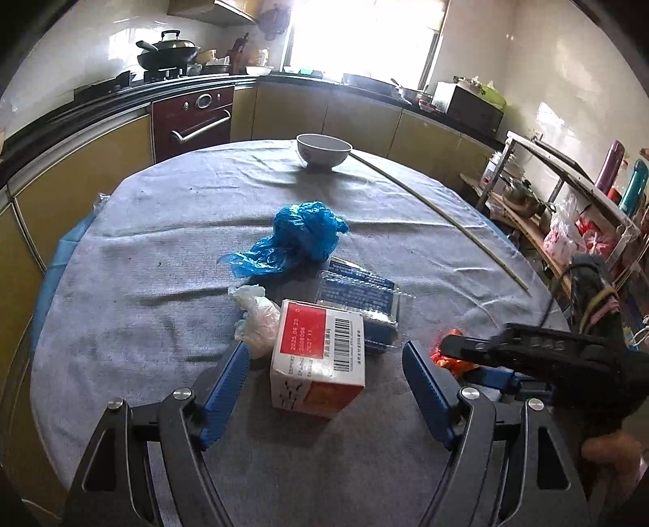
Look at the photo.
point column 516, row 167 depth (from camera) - 0.977 meters
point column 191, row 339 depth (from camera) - 0.186 meters
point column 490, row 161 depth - 1.064 meters
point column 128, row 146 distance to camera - 0.380 meters
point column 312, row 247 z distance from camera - 0.245 meters
